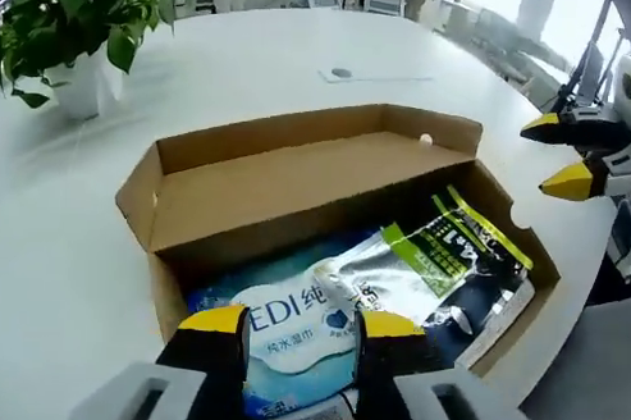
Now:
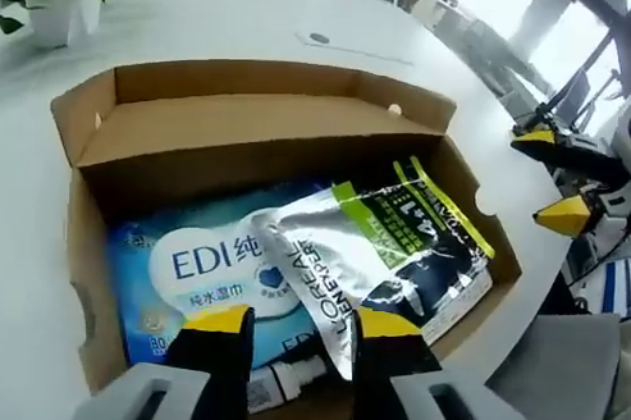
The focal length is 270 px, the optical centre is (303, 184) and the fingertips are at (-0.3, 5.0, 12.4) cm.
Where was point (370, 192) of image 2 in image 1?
[416, 230]
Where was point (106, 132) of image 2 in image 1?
[165, 209]
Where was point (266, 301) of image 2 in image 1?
[335, 340]
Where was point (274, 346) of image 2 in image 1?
[345, 376]
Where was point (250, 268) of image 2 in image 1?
[317, 314]
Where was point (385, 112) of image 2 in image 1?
[417, 143]
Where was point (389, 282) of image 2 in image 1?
[440, 309]
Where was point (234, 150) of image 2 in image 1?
[291, 216]
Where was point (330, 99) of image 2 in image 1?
[363, 138]
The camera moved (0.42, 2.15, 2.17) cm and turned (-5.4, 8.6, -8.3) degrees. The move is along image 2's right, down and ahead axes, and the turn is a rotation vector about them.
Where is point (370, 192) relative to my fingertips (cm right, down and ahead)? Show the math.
Same point in image 1: (416, 230)
Lens distortion: too large to triangulate
Estimated depth ≈ 20.1 cm
Right of the camera ≈ 5.1 cm
Down from the camera ≈ 0.7 cm
From the fingertips = (right, down, depth) − fingertips = (5.1, 0.7, 20.1) − (-0.3, 5.0, 12.4) = (5.4, -4.3, 7.7) cm
If I closed now, would that point be between the fingertips? no
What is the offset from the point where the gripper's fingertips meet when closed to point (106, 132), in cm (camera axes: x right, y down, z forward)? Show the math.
Same point in image 1: (165, 209)
Lens distortion: too large to triangulate
Estimated depth ≈ 14.8 cm
Right of the camera ≈ -13.6 cm
Down from the camera ≈ -3.6 cm
From the fingertips = (right, down, depth) − fingertips = (-13.6, -3.6, 14.8) − (-0.3, 5.0, 12.4) = (-13.3, -8.6, 2.4) cm
If I closed now, would that point be between the fingertips? no
